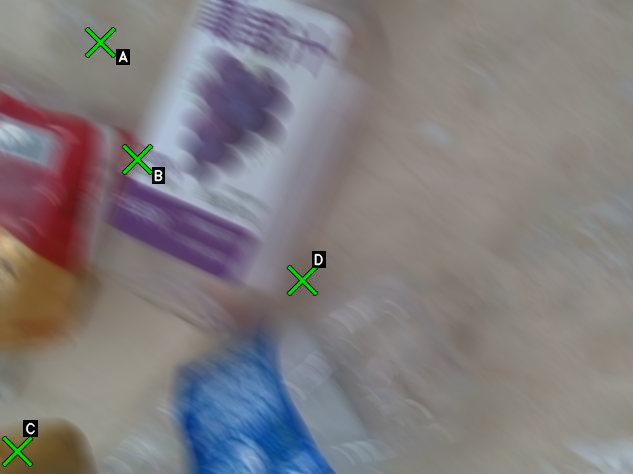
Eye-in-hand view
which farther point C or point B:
Point B
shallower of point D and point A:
Point D
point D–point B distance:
73mm
